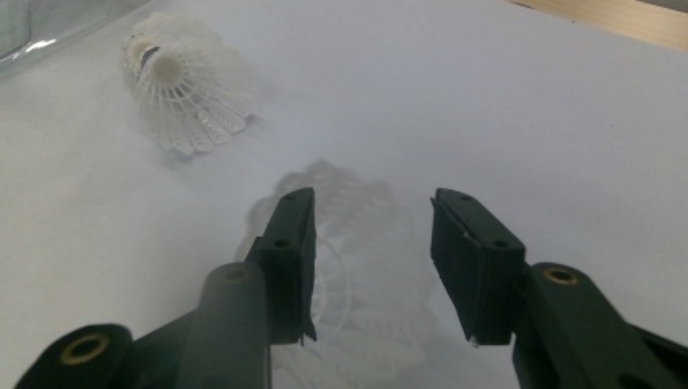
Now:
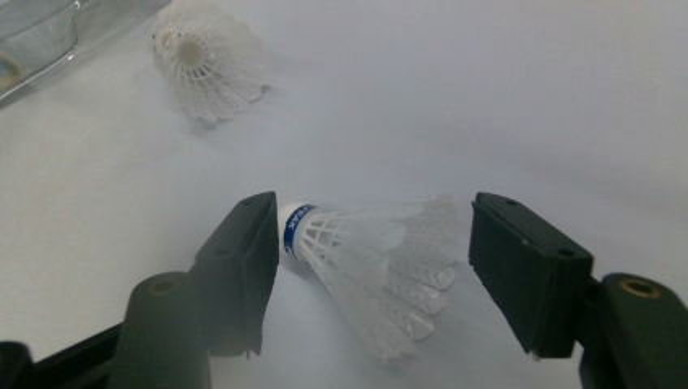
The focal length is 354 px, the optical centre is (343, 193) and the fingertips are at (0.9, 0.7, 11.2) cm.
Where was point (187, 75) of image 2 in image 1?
[162, 95]
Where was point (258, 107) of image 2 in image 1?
[241, 140]
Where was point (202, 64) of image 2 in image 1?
[179, 83]
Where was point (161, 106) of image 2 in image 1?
[129, 127]
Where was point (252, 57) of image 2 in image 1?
[238, 83]
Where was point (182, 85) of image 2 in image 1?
[155, 107]
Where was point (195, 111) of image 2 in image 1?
[169, 141]
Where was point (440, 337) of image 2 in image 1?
out of view
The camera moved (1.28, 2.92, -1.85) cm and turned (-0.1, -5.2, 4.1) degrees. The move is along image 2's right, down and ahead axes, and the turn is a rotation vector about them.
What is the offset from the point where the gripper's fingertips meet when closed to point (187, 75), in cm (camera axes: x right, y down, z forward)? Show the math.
Match in image 1: (162, 95)
Lens distortion: small
Corrected for the turn = (162, 95) rotated by (0.1, 5.2, -4.1) degrees = (195, 110)
Disparity in y = 110 - 75 = 35 px
Pixels from centre = 110 - 193 = -83 px
Depth = (focal length · move down - pixels from centre · move ahead) / disparity = (354 · 2.92 - (-83) · (-1.85)) / 35 = (1033.68 - 153.55) / 35 = 880.13 / 35 = 25.1 cm
Right of the camera ≈ -11.1 cm
Down from the camera ≈ -8.5 cm
Offset = (right, down, depth) - fingertips = (-11.1, -8.5, 25.1) - (0.9, 0.7, 11.2) = (-12.0, -9.2, 13.9) cm
If I closed now, would that point be between the fingertips? no
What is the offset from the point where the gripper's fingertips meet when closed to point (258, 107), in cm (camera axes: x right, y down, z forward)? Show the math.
Match in image 1: (241, 140)
Lens distortion: small
Corrected for the turn = (241, 140) rotated by (0.1, 5.2, -4.1) degrees = (272, 147)
Disparity in y = 147 - 107 = 40 px
Pixels from centre = 147 - 193 = -46 px
Depth = (focal length · move down - pixels from centre · move ahead) / disparity = (354 · 2.92 - (-46) · (-1.85)) / 40 = (1033.68 - 85.1) / 40 = 948.58 / 40 = 23.7 cm
Right of the camera = (x - centre x) · depth / focal length = (258 - 343) · 23.7 / 354 = -5.7 cm
Down from the camera = (y - centre y) · depth / focal length = (107 - 193) · 23.7 / 354 = -5.8 cm
Offset = (right, down, depth) - fingertips = (-5.7, -5.8, 23.7) - (0.9, 0.7, 11.2) = (-6.6, -6.5, 12.5) cm
If I closed now, would that point be between the fingertips? no
